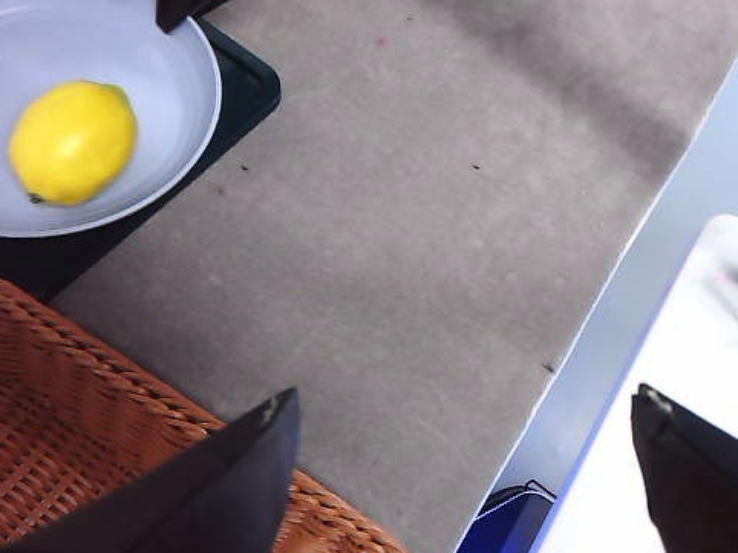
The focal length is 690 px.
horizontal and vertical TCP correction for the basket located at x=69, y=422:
21.6 cm to the left / 13.9 cm down
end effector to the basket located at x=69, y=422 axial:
21.1 cm
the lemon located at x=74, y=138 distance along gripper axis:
30.3 cm
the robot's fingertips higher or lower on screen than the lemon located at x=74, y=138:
lower
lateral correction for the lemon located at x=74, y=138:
23.5 cm to the left
